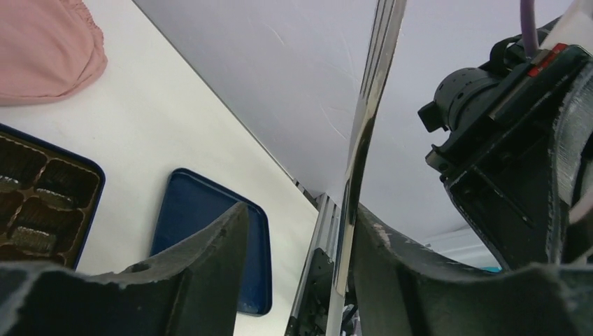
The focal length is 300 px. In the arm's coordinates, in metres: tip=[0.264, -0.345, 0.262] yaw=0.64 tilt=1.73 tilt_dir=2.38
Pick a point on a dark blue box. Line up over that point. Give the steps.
Dark blue box: at (100, 189)
Where the gripper would land: below the picture
Gap right in the picture: about -0.074 m
Gap up in the picture: about 0.107 m
Picture right, in the arm's axes = (cos(yaw), sin(yaw)) = (cos(0.64), sin(0.64)) = (0.802, 0.597)
Picture up, in the arm's axes = (-sin(yaw), cos(yaw)) = (-0.597, 0.802)
Move = gap right * picture right + gap up * picture up = -0.074 * (0.802, 0.597) + 0.107 * (-0.597, 0.802) = (-0.123, 0.042) m
New position = tip + move = (0.264, -0.345) + (-0.123, 0.042) = (0.141, -0.303) m
Length of the move = sqrt((-0.123)^2 + 0.042^2) = 0.130 m
Lined up before the move (within 0.02 m)? 0.130 >= 0.02, so no
